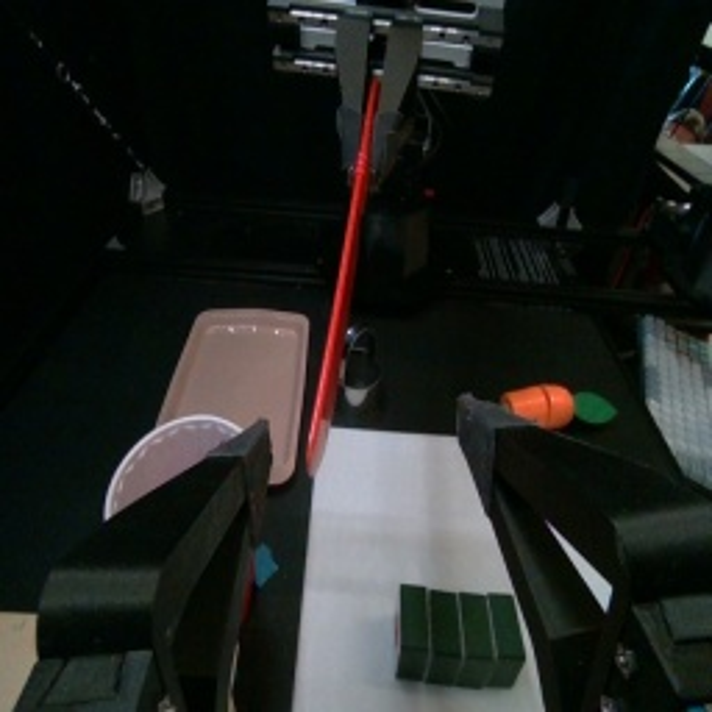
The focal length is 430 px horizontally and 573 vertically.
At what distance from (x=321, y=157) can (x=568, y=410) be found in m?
0.570

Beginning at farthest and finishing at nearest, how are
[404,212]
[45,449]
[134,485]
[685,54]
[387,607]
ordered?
1. [685,54]
2. [404,212]
3. [45,449]
4. [387,607]
5. [134,485]

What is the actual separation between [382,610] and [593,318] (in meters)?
0.495

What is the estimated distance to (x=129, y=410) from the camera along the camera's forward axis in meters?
0.495

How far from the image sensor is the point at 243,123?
0.807 meters

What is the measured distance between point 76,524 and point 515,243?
0.743 metres

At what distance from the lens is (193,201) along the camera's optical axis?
0.815 m

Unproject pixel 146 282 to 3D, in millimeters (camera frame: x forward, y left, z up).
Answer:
(657, 324, 94)

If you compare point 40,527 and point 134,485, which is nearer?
point 134,485

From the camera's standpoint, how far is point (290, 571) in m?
0.386

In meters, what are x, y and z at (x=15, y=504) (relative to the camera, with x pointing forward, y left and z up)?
(0.412, 0.332, -0.103)

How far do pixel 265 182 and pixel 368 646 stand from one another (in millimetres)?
703

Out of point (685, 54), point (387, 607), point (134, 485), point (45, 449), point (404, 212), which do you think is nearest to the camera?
point (134, 485)

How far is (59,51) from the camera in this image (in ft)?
1.878

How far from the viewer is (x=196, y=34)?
73.8 cm

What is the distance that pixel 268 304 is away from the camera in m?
0.636

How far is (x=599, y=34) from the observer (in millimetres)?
727

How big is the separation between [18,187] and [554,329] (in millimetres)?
731

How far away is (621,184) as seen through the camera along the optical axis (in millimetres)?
819

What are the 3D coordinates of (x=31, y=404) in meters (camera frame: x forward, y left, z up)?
(0.492, 0.376, -0.036)

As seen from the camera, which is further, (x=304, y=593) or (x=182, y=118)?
(x=182, y=118)

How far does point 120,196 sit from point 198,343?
320 millimetres

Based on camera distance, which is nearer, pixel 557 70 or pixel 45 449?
pixel 45 449
